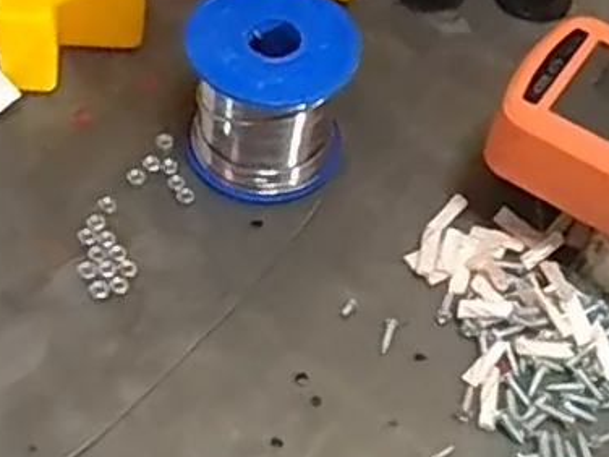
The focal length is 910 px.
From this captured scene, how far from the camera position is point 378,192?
0.37 metres

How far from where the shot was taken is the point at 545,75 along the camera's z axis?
330 mm

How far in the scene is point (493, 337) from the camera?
13.28 inches

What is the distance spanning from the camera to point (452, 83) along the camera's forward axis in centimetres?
41.2

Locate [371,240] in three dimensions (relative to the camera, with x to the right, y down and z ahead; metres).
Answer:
(0.026, 0.005, 0.361)

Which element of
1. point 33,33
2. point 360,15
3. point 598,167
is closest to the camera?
point 598,167

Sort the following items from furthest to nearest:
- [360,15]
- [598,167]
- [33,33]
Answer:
1. [360,15]
2. [33,33]
3. [598,167]

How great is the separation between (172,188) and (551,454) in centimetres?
17.3

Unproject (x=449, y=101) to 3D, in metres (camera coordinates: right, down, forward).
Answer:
(0.063, -0.056, 0.404)

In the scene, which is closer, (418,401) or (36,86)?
(418,401)

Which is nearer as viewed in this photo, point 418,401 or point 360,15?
point 418,401

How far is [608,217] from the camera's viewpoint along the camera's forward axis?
0.32 meters

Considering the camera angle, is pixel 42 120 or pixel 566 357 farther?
pixel 42 120

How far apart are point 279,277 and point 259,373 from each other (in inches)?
1.56

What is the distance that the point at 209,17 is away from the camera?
0.34 metres

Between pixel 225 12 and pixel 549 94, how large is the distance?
121 mm

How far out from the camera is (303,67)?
0.33 m

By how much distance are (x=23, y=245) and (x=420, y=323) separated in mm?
152

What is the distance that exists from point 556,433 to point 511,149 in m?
0.10

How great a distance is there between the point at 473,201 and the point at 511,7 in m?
0.12

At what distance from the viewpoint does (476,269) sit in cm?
35.1

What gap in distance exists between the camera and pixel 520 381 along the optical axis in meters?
0.33

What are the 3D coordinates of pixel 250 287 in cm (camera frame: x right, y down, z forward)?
(-2.1, 2.2, 34.3)
